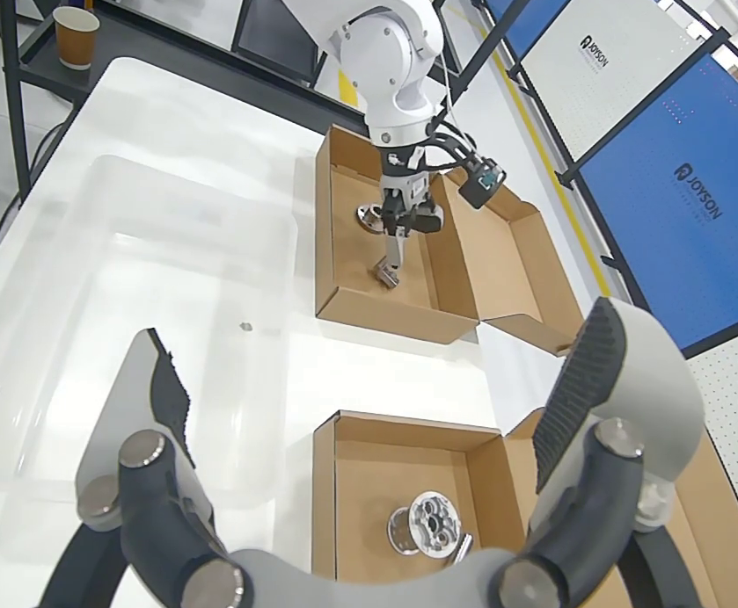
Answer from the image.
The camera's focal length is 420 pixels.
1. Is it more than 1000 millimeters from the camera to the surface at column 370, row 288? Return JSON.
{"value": false}
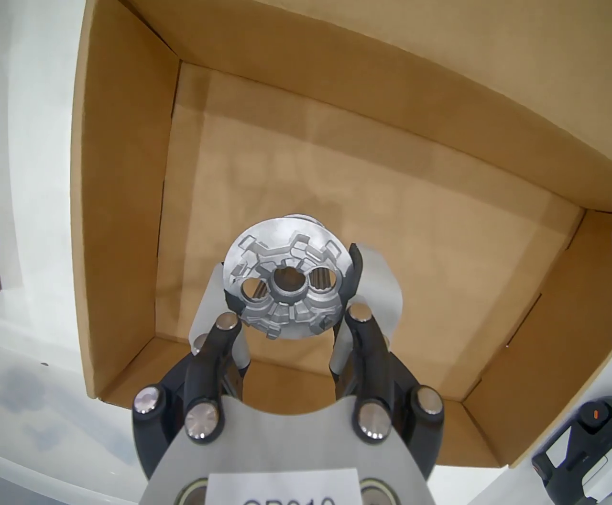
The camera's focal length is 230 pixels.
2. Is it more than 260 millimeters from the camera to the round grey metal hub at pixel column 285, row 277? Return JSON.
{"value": false}
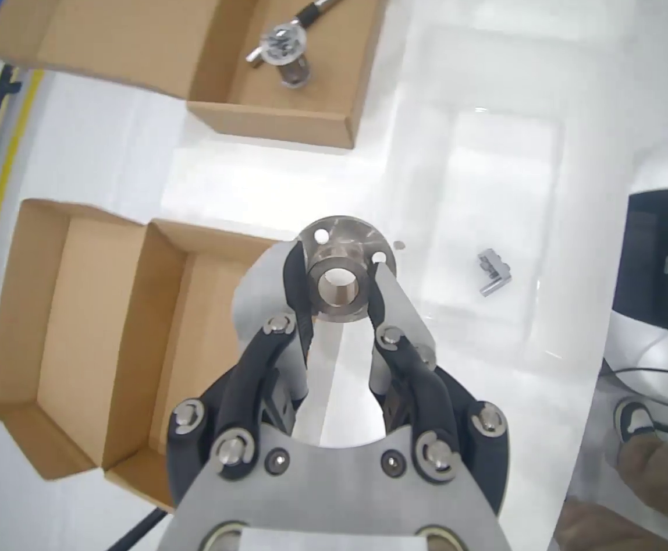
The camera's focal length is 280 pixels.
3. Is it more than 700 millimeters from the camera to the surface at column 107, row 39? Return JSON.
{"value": false}
